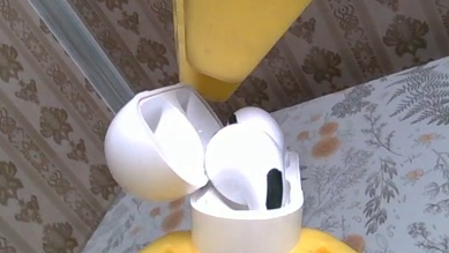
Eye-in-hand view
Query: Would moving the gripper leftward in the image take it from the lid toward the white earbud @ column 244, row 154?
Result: no
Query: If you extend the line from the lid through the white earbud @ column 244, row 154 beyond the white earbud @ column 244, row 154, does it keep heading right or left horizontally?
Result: right
